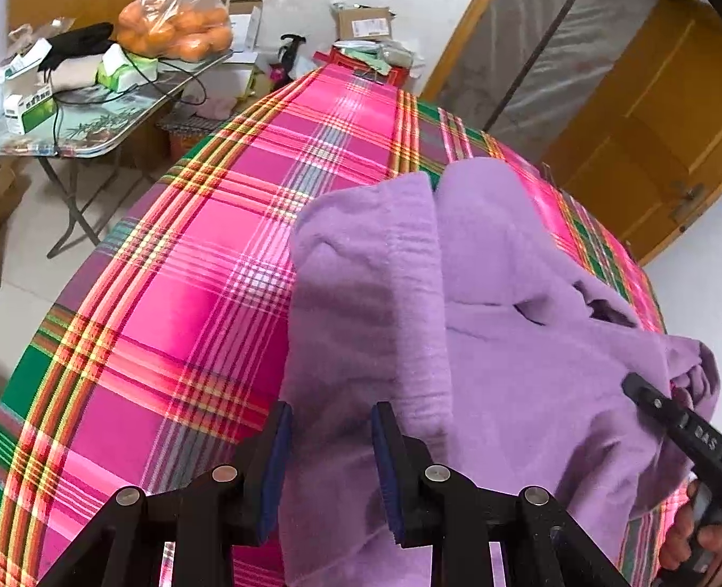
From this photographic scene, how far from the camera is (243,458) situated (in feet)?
0.256

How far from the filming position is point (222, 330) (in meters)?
0.150

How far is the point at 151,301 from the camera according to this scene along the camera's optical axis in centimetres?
14.3

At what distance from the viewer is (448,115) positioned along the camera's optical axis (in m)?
0.443

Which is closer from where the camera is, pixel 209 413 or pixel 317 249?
pixel 209 413

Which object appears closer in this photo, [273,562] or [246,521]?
[246,521]

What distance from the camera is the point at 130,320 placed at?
5.26 inches

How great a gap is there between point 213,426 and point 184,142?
1.264 metres

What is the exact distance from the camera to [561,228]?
0.376 metres

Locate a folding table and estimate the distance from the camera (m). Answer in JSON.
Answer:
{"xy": [87, 130], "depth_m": 0.354}

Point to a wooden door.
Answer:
(657,136)

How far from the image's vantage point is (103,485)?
0.089 meters

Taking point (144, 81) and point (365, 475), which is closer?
point (365, 475)

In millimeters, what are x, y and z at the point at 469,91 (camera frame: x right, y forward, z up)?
(590, 1443, 1082)

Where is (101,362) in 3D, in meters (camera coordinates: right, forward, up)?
(-0.122, 0.117, -0.030)

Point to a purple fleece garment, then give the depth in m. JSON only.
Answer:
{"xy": [487, 332], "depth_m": 0.194}

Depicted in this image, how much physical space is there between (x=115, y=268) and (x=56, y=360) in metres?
0.061

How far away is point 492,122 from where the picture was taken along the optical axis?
1.568 metres

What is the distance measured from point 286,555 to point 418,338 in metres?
0.104

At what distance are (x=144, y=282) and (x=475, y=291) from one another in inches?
7.22
